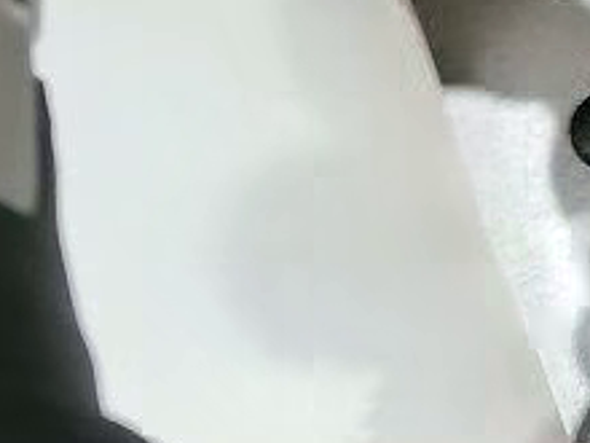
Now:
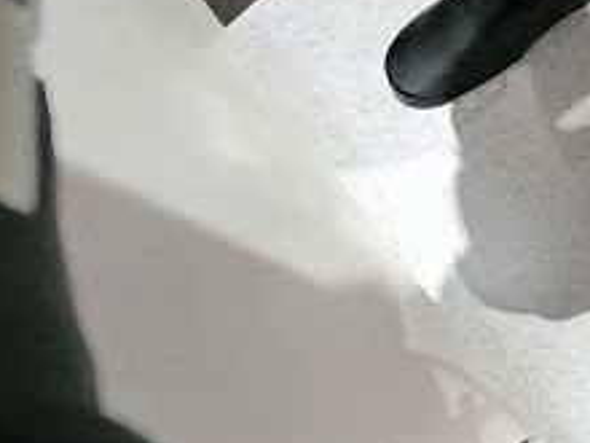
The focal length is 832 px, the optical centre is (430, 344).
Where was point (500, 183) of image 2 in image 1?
out of view
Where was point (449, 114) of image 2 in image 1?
out of view
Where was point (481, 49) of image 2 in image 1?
out of view
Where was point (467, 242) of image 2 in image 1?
out of view
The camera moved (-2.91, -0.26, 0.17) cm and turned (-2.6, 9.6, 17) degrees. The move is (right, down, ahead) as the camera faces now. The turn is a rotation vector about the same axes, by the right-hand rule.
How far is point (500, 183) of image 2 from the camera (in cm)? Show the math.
In image 1: out of view, so can't triangulate
Estimated depth ≈ 59.9 cm
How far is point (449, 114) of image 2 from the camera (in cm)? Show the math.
In image 1: out of view, so can't triangulate
Estimated depth ≈ 60.9 cm
